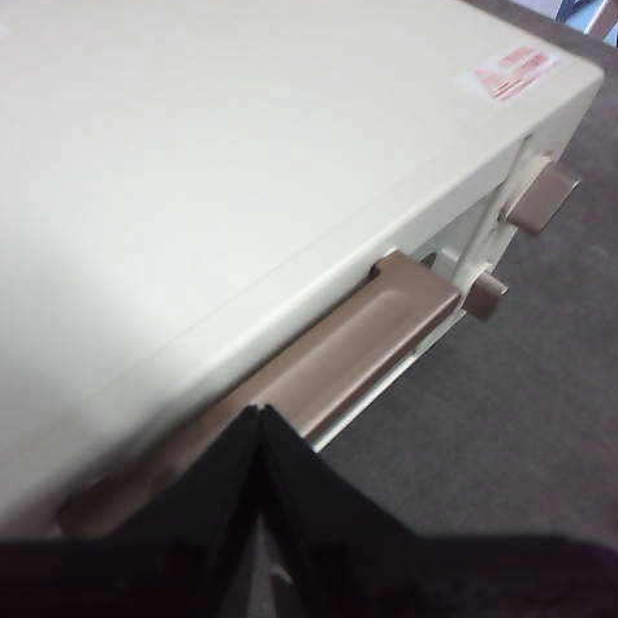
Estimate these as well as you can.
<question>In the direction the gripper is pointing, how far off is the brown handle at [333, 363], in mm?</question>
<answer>~49 mm</answer>
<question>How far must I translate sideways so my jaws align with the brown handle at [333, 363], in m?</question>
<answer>right 0.021 m</answer>
